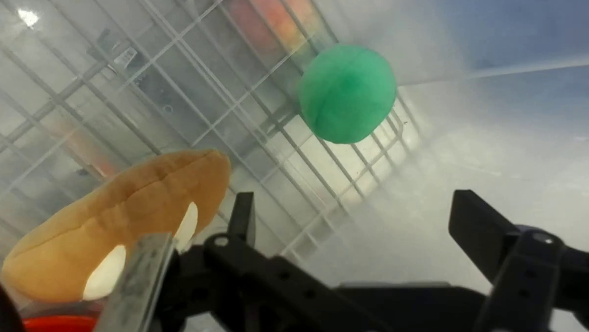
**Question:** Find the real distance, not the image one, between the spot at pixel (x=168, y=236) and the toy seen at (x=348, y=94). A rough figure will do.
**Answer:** About 15 cm.

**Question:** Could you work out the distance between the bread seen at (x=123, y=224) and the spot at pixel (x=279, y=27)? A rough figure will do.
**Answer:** The distance is about 17 cm.

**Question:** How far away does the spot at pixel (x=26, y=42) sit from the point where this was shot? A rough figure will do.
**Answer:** About 22 cm from the camera.

